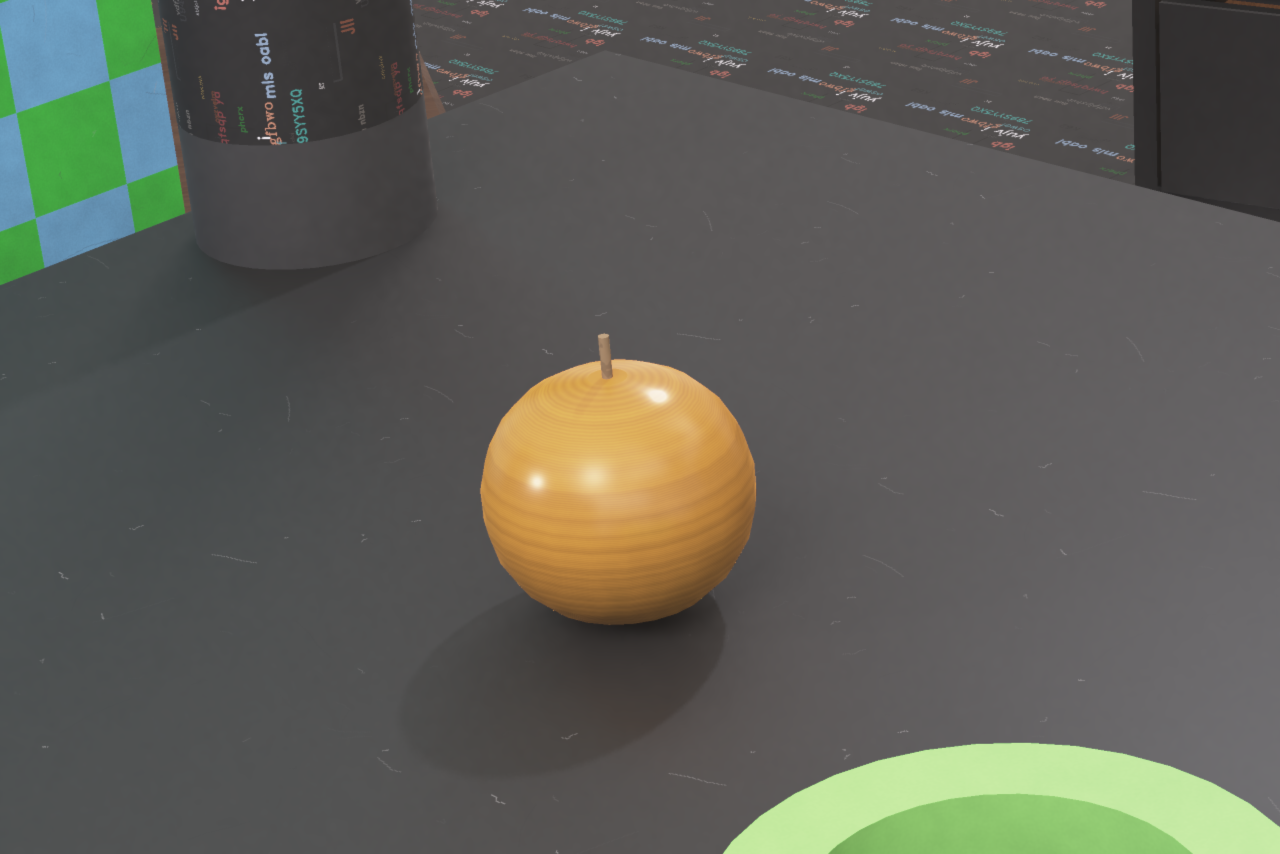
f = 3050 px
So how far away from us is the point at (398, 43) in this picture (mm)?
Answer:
approximately 913 millimeters
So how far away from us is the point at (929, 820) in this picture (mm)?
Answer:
approximately 586 millimeters
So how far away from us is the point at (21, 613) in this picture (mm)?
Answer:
approximately 737 millimeters
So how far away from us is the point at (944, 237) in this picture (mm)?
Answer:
approximately 900 millimeters
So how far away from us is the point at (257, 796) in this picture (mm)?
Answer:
approximately 653 millimeters
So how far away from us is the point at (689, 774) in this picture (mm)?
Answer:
approximately 646 millimeters
